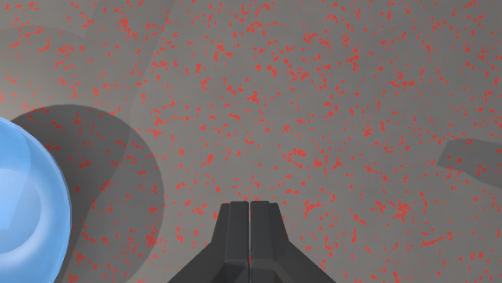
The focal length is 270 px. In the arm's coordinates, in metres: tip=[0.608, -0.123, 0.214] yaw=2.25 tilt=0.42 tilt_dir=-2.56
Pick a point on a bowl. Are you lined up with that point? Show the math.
Bowl: at (15, 219)
Spot straight below the gripper: (242, 173)
Gap right in the image ~ -0.212 m
Gap up in the image ~ -0.037 m
Image right, in the arm's axes = (cos(yaw), sin(yaw)) = (cos(2.25), sin(2.25)) = (-0.628, 0.778)
Image up, in the arm's axes = (-sin(yaw), cos(yaw)) = (-0.778, -0.628)
Move = gap right * image right + gap up * image up = -0.212 * (-0.628, 0.778) + (-0.037) * (-0.778, -0.628) = (0.162, -0.142) m
Goal = tip + move = (0.608, -0.123) + (0.162, -0.142) = (0.770, -0.265) m
Distance to move = sqrt(0.162**2 + (-0.142)**2) = 0.215 m
Lined up (within 0.02 m)? 0.215 >= 0.02, so no
